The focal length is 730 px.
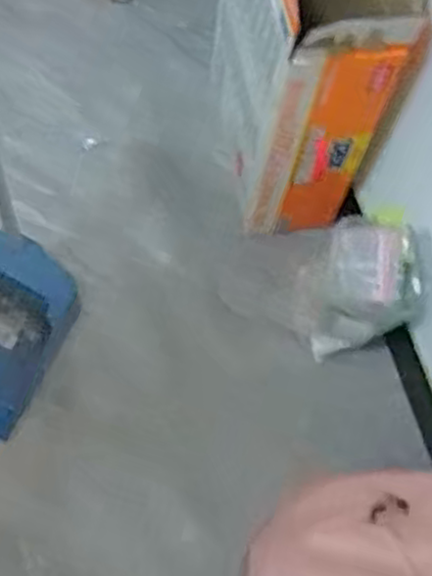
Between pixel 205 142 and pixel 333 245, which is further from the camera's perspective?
pixel 205 142

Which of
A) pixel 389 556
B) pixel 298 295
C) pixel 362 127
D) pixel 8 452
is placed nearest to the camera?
pixel 389 556

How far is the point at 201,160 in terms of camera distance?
1.263 m

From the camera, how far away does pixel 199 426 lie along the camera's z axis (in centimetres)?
109.2

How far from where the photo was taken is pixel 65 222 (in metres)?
1.205

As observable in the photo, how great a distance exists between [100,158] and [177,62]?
0.277 meters

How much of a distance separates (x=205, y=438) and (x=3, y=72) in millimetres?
741

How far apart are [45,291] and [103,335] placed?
0.131 meters

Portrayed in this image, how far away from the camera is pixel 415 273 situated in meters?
0.992

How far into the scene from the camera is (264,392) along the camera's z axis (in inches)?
44.20

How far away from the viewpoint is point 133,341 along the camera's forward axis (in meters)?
1.155

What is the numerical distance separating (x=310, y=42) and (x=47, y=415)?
25.05 inches

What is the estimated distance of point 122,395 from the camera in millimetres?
1086

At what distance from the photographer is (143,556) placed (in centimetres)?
103.4

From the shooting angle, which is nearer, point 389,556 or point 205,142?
point 389,556

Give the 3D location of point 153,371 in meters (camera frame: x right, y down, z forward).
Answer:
(-0.096, 0.124, 1.131)

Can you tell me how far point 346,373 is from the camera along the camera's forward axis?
1.140 metres

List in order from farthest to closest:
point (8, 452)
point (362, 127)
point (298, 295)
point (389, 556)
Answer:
point (298, 295), point (8, 452), point (362, 127), point (389, 556)

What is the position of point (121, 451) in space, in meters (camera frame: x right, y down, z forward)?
(-0.134, 0.228, 1.073)

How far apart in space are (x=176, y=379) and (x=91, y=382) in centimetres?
12.8

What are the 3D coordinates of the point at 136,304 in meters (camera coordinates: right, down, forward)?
(-0.128, 0.024, 1.181)

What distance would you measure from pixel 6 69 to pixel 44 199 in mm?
282

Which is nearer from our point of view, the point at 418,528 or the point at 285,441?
the point at 418,528
